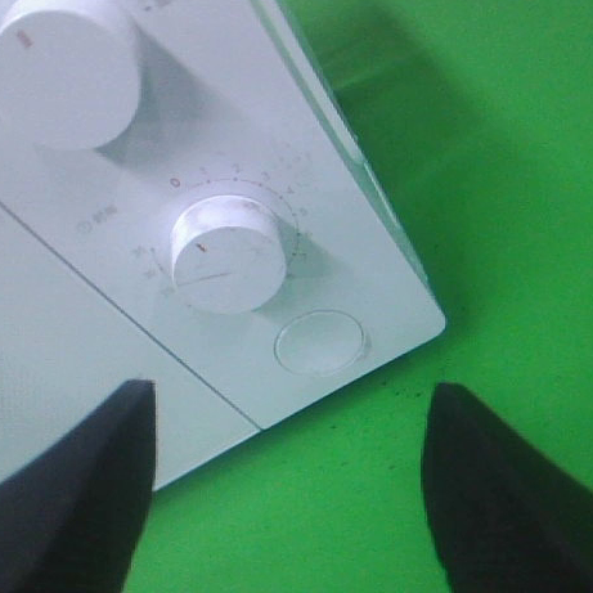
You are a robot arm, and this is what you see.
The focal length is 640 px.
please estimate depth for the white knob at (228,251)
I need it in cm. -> 19.7 cm
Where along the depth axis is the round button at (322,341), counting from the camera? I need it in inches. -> 9.8 in
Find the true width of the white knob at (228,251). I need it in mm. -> 34 mm
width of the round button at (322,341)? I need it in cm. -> 3.6 cm
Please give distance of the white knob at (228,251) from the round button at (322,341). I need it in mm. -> 70 mm
